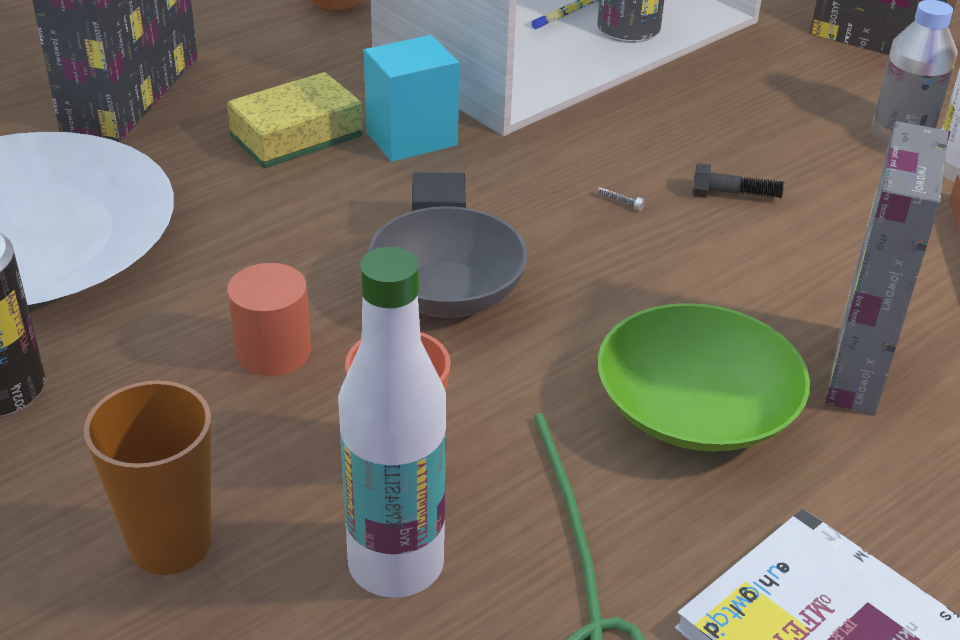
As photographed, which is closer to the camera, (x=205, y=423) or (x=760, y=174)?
(x=205, y=423)

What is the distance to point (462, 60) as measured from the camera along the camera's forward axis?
47.34 inches

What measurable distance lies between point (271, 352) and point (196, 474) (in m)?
0.187

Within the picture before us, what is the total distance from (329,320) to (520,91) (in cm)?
37.4

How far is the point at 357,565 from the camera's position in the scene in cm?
78.5

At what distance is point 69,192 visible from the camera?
3.629 feet

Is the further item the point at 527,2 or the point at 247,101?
the point at 527,2

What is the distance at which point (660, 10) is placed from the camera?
1.323 metres

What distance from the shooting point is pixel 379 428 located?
0.700m

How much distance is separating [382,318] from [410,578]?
192mm

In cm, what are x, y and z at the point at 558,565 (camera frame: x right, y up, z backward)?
(4.9, -15.3, -81.2)

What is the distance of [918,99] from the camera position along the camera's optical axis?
1171 millimetres

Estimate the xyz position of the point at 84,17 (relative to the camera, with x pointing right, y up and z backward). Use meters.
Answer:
(-0.335, 0.256, -1.100)

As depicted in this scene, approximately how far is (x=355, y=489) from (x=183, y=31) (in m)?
0.676

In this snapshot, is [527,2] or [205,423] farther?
[527,2]

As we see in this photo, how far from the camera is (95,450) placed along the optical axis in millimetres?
731

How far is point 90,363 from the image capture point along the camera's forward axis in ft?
3.101
